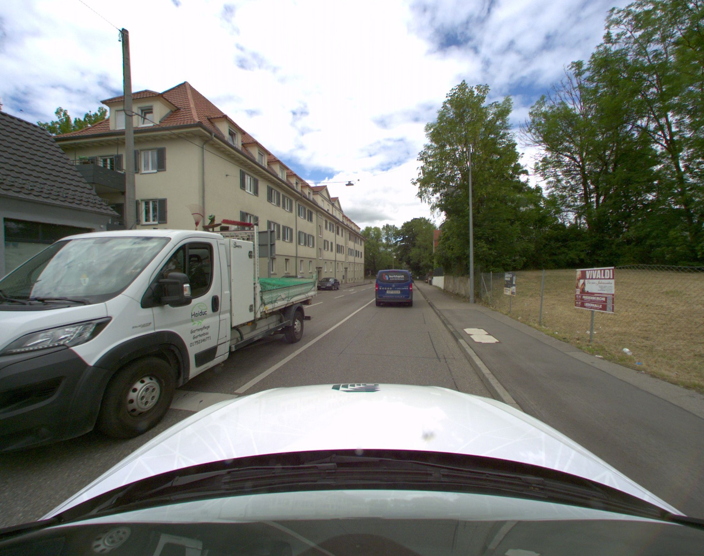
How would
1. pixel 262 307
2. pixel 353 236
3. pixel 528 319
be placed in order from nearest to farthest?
pixel 262 307 → pixel 528 319 → pixel 353 236

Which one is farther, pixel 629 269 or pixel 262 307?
pixel 629 269

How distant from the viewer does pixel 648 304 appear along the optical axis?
8452 mm

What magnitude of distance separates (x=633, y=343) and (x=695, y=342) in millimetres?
865

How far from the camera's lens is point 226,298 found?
13.5 ft

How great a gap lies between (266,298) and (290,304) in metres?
1.33

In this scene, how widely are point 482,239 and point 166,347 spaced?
16.9m

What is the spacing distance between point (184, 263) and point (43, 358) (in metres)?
1.74

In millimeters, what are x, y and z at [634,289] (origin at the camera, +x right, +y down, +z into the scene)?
(10395, 414, 10575)

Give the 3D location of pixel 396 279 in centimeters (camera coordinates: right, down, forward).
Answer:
(212, 6, 1359)

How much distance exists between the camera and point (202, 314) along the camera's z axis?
364 centimetres

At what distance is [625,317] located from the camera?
25.3 ft

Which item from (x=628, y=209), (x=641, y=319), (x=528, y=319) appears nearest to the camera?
(x=641, y=319)

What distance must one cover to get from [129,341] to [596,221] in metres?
25.5

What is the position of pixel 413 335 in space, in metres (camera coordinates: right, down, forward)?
(1.57, 1.44, 7.34)

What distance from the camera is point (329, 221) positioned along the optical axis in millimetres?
41942

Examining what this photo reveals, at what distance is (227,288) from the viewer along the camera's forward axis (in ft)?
13.6

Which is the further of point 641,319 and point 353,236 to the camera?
point 353,236

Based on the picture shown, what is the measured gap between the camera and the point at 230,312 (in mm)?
4242

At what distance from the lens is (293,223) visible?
94.4 feet

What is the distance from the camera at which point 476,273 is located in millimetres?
16137

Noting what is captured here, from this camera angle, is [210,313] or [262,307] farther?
[262,307]

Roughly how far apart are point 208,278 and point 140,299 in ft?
3.59
